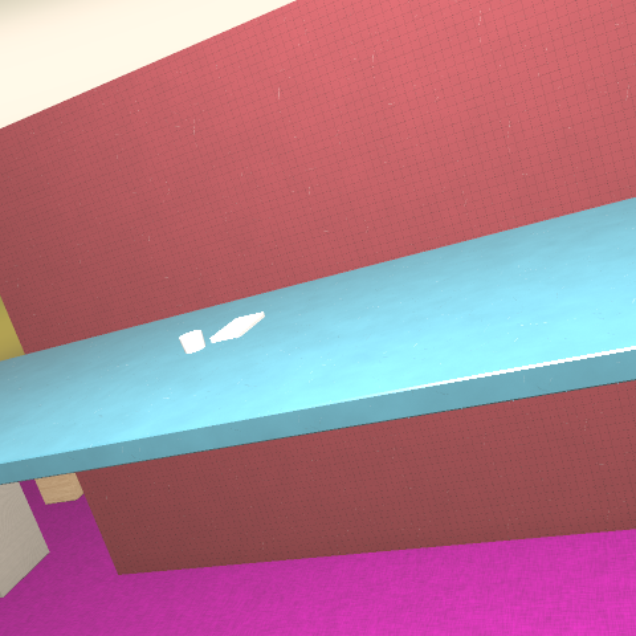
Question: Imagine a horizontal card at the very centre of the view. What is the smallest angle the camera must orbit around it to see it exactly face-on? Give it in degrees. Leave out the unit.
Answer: 77

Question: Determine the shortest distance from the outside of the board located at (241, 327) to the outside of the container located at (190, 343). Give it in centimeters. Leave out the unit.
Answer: 1.0

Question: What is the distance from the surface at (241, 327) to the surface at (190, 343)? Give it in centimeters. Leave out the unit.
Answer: 8.3

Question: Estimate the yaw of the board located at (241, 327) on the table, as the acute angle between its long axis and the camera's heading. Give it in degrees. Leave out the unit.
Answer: 24

